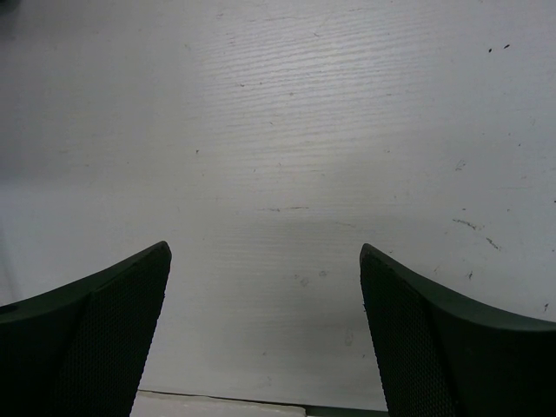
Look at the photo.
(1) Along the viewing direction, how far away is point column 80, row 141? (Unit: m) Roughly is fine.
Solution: Point column 80, row 141 has a depth from the camera of 0.28 m.
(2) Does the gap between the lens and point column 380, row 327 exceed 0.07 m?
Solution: Yep.
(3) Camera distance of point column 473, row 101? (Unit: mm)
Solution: The range from the camera to point column 473, row 101 is 218 mm.
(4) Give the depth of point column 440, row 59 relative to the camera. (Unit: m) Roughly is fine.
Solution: Looking through the camera, point column 440, row 59 is about 0.22 m away.
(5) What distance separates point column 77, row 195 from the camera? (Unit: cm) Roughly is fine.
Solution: Seen from the camera, point column 77, row 195 lies at a depth of 29 cm.
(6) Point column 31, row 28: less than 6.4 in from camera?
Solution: Nope.
